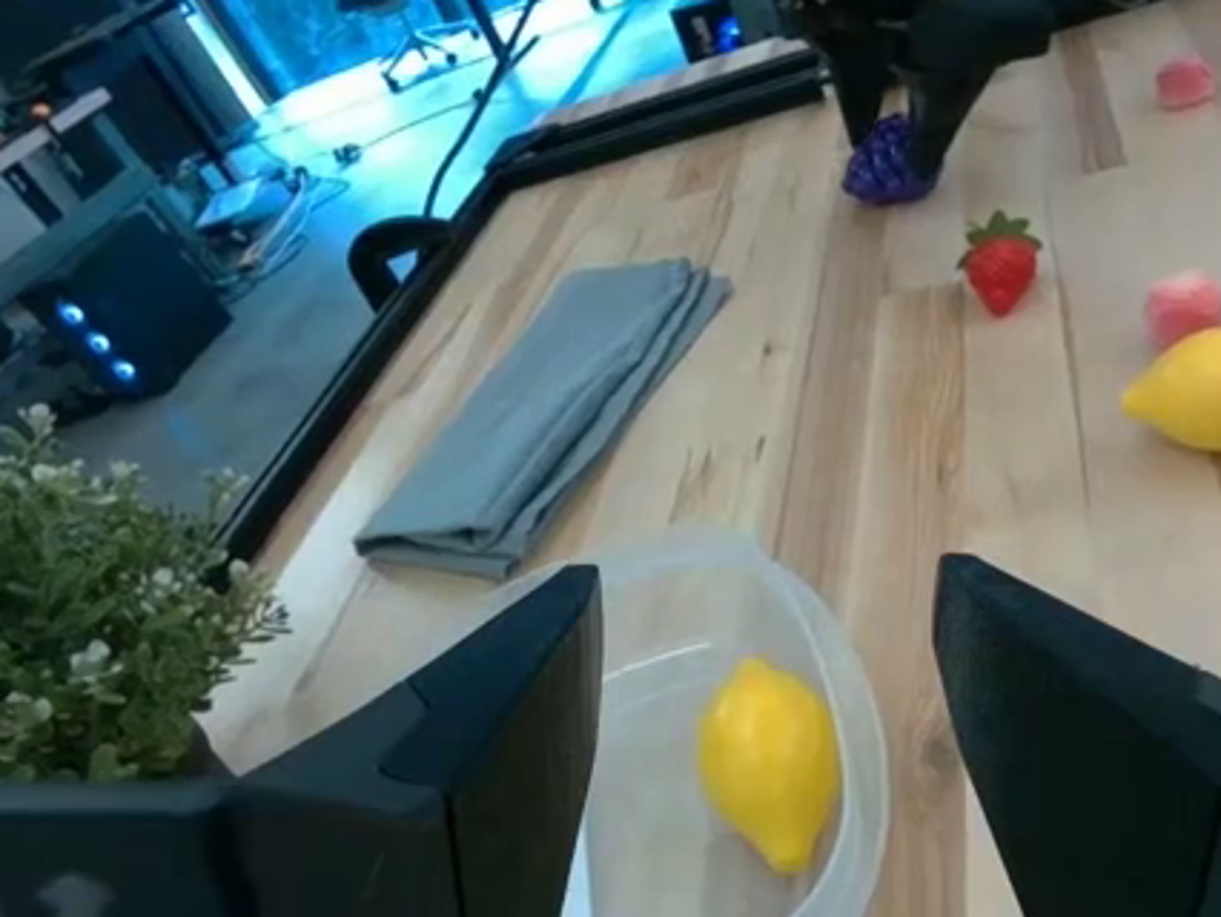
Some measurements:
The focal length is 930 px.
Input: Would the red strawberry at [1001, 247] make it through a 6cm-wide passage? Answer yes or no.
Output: yes
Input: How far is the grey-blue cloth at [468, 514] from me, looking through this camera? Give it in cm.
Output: About 44.3cm from the camera.
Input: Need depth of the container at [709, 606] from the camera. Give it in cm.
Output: Its depth is about 36.4cm.
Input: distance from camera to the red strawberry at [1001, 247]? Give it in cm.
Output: Around 43.8cm.
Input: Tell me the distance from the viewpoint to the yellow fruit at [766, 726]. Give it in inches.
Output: That's 10.6in.
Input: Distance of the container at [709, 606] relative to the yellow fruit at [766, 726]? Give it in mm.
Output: 97mm or so.
